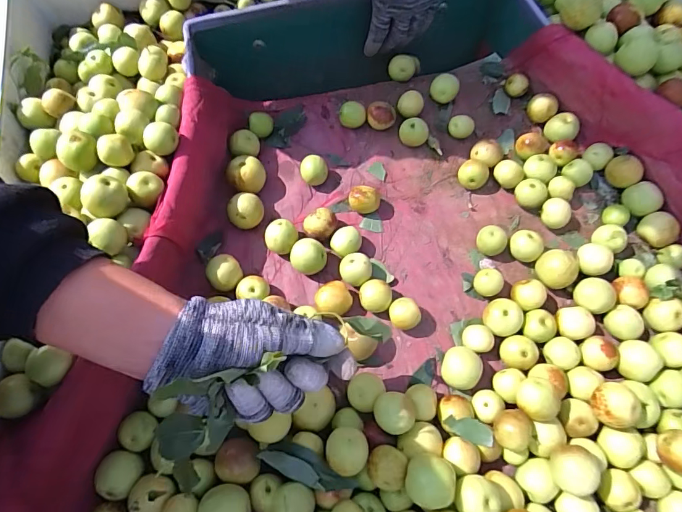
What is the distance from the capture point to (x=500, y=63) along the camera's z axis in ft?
1.783

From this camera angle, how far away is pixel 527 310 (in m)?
0.421

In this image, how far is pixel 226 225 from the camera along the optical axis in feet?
1.535

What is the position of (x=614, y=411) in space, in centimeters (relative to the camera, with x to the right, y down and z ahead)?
(22.2, 12.6, 35.0)

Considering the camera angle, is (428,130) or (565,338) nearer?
(565,338)

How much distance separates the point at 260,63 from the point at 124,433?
1.477ft

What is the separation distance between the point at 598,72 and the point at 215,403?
1.523 ft

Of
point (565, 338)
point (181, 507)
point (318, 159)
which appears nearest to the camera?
point (181, 507)

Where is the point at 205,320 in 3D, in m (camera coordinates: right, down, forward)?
(-0.082, 0.039, 0.263)

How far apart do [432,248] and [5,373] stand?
400mm

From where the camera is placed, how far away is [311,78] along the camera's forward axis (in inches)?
22.99

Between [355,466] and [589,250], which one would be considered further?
[589,250]

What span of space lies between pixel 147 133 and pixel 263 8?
211mm

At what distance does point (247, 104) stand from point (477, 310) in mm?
360

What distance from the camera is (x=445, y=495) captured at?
32.4cm

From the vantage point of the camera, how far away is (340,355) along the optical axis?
12.34 inches

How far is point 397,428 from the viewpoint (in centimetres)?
35.4

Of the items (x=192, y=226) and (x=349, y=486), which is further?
(x=192, y=226)

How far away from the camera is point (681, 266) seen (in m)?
0.425

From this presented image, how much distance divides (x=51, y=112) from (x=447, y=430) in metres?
0.500

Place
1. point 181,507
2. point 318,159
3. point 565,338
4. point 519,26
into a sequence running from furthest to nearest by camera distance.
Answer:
point 519,26
point 318,159
point 565,338
point 181,507

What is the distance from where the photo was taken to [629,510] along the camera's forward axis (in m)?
0.355

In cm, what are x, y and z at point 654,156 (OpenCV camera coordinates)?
(31.3, -9.9, 43.0)
